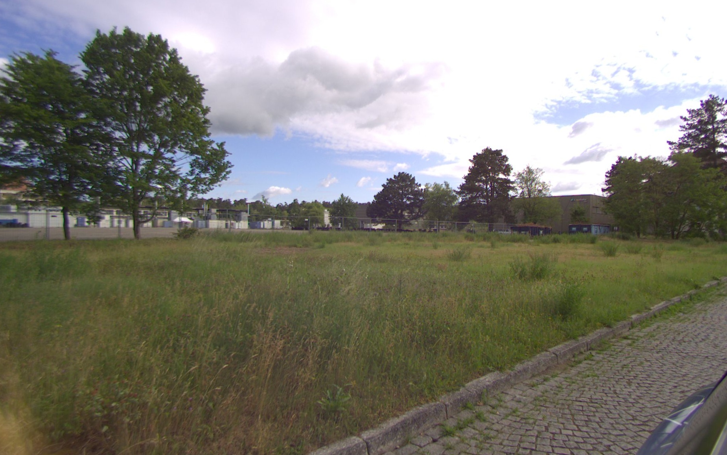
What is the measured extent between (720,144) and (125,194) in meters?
70.9

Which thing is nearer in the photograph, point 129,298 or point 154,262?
point 129,298

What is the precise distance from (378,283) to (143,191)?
1668 cm

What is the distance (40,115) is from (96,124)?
240 centimetres

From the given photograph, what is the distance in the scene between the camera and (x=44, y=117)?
58.2 ft

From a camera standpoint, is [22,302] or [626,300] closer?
[22,302]

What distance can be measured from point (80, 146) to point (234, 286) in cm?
1914

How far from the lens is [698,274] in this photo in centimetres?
1177

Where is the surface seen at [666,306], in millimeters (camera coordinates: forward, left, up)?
(7735, -5999, -1512)

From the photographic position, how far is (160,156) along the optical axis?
25.8 m

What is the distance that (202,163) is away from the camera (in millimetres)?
24463

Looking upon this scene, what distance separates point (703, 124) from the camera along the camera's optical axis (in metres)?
54.8

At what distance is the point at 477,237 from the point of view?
113 feet

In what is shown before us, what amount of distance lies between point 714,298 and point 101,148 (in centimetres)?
2652

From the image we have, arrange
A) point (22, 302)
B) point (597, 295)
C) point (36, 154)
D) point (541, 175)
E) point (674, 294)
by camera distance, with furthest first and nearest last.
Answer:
point (541, 175)
point (36, 154)
point (674, 294)
point (597, 295)
point (22, 302)

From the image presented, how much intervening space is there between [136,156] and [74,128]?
2926 mm

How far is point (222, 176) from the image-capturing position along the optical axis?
24144mm

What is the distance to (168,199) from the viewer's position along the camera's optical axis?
22262mm

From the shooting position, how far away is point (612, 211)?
162 feet

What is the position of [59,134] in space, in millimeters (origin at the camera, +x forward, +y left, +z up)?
(18697, 14569, 4285)

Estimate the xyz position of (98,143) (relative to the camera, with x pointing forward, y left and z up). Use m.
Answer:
(20.75, 14.09, 4.28)

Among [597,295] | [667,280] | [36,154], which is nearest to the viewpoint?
[597,295]

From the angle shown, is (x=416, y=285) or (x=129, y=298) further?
(x=416, y=285)
